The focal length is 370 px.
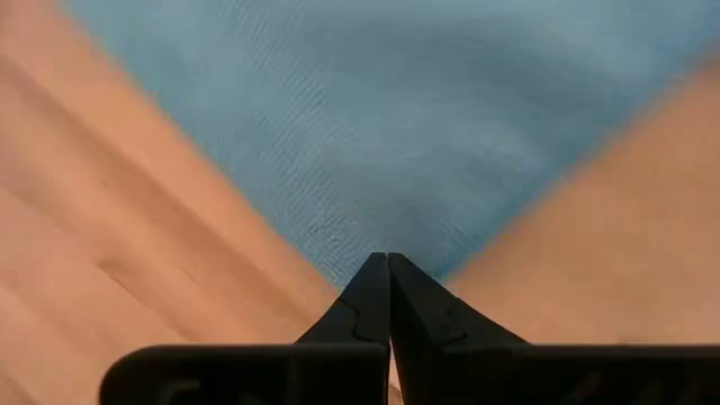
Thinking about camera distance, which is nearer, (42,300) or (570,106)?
(570,106)

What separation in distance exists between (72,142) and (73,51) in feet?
0.115

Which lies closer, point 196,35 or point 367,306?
point 367,306

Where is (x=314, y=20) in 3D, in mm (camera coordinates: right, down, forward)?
(-14, -57, 112)

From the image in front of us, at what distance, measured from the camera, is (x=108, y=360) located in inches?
6.48

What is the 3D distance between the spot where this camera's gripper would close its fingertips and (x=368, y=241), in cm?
1.5

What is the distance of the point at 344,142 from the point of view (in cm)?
11.7

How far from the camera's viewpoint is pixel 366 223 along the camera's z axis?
12.0 centimetres

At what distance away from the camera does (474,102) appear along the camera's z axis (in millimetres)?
106

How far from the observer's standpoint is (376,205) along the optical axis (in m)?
0.118

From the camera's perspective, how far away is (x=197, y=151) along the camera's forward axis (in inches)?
5.17

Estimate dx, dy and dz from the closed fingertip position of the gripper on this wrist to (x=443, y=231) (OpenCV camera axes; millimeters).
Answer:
(16, -10, 5)

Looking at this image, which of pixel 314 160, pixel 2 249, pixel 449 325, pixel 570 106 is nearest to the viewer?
pixel 449 325

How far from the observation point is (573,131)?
101mm

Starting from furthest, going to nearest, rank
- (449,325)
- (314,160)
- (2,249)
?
(2,249) > (314,160) > (449,325)

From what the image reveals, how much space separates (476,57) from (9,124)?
187 millimetres

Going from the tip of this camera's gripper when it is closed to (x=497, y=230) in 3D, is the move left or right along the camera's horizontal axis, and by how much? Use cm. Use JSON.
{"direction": "right", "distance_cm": 3.2}

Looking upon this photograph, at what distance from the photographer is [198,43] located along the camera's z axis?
0.403 feet

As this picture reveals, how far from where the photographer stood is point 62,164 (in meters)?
0.149

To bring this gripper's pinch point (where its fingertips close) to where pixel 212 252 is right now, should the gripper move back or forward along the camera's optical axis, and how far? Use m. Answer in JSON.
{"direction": "forward", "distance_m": 0.030}

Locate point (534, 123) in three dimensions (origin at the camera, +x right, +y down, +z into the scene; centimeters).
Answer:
(5.0, -2.3, 10.3)

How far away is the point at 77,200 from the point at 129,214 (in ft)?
0.089

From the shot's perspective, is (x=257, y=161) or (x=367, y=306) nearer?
(x=367, y=306)

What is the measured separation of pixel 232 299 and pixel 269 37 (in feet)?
0.315

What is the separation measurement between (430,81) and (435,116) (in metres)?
0.010

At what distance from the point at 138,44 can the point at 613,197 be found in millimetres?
163

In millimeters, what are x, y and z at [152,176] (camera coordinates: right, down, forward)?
(-80, -11, 139)
